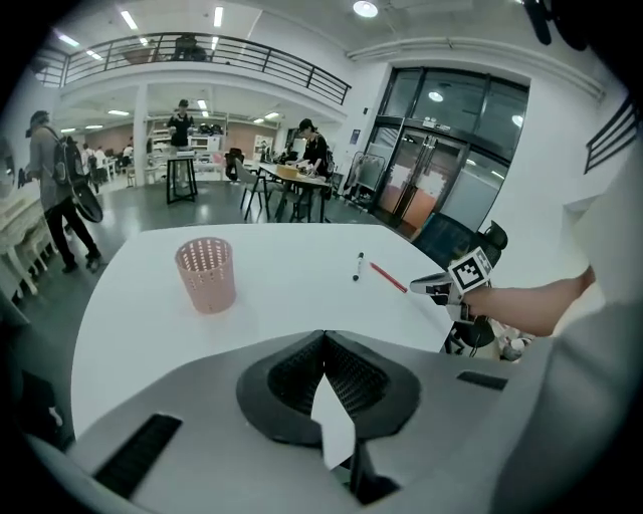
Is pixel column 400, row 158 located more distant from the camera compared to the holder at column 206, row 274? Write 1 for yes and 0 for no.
1
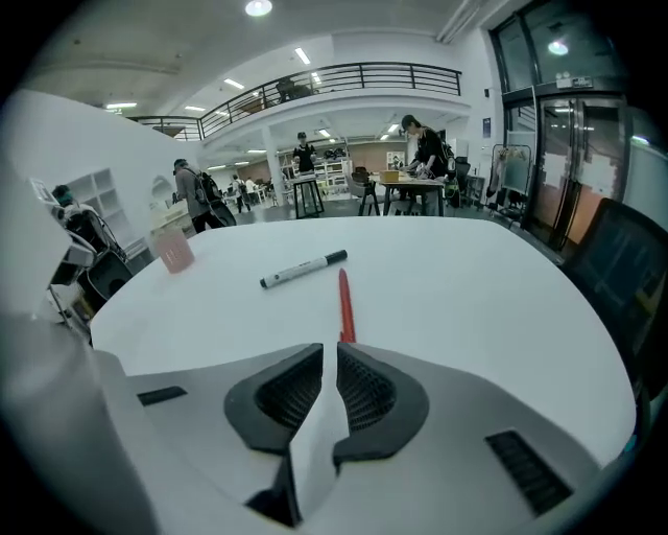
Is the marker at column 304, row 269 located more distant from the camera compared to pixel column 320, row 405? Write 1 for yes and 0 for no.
1
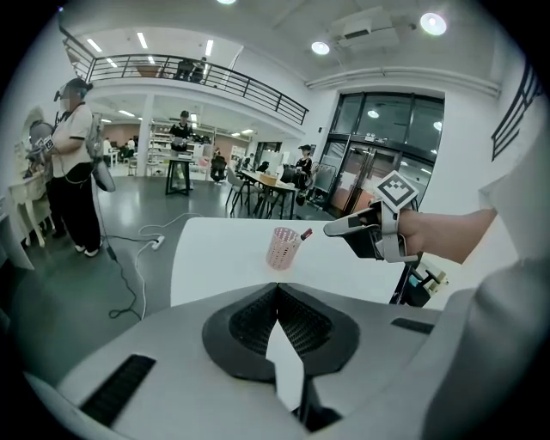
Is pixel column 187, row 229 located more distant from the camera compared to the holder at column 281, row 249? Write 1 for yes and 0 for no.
1
